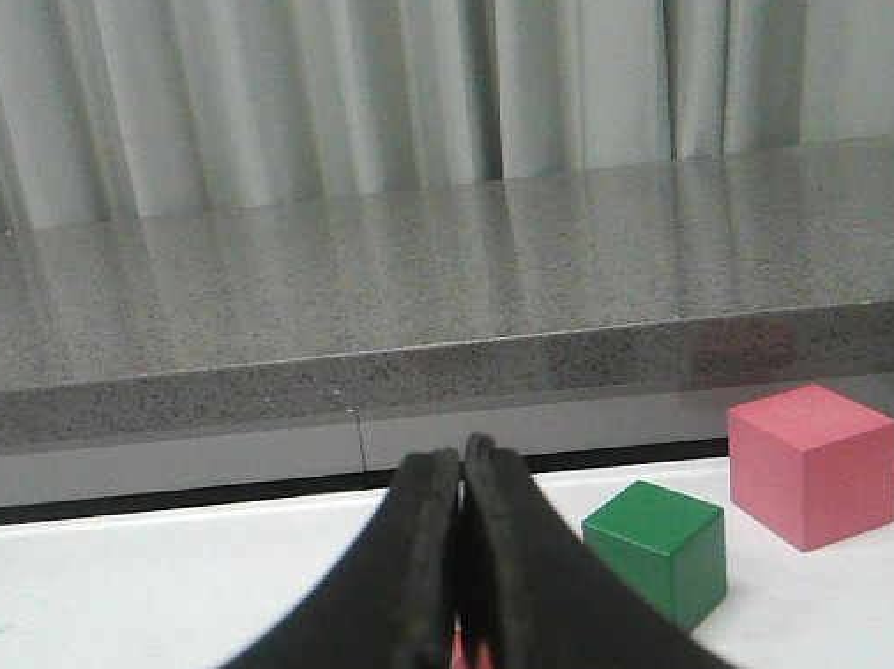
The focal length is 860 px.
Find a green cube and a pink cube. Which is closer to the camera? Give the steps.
Green cube: at (656, 535), depth ~ 40.3 cm
Pink cube: at (813, 456), depth ~ 44.4 cm
Comparison: 40.3 < 44.4
Answer: green cube
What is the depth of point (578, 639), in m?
0.071
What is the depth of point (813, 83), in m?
1.140
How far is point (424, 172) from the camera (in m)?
1.177
